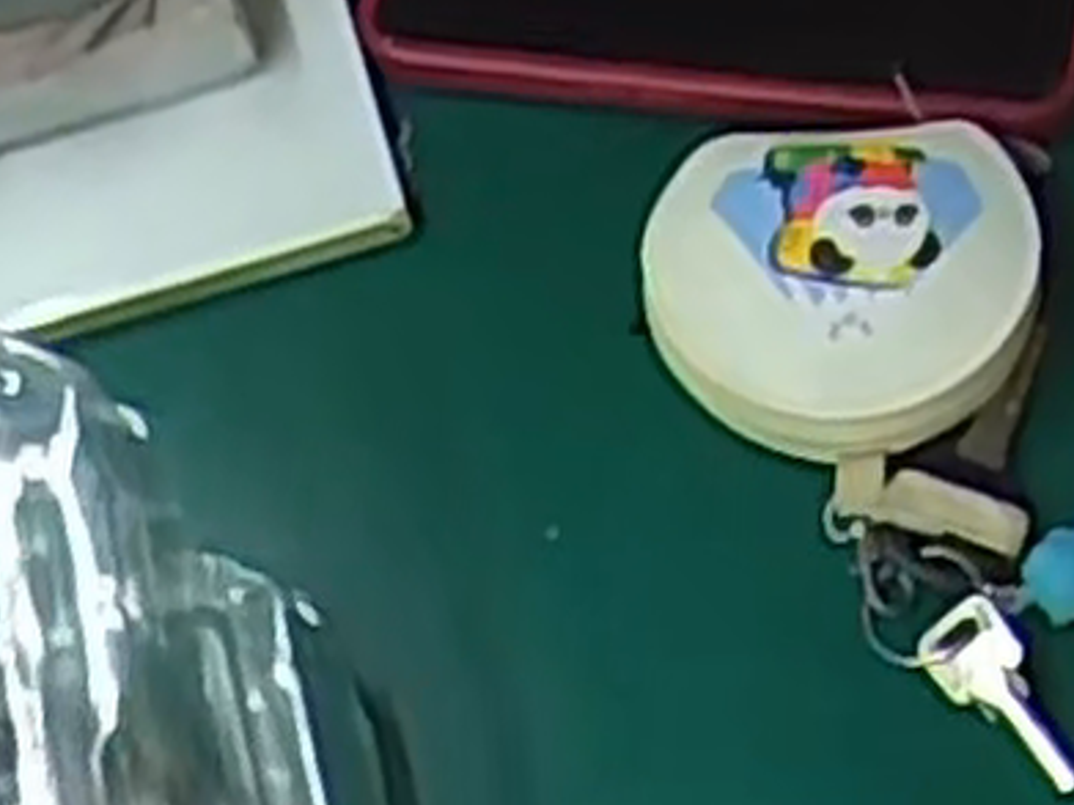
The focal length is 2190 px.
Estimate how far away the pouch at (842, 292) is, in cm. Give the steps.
Edge pixels: (640, 284), (1043, 284)
Real size ≈ 8.6 cm
Size in the image = 1043 - 640 = 403 px
Distance from the camera = focal length · real size / size in the image = 2190 · 8.6 / 403 = 46.7 cm
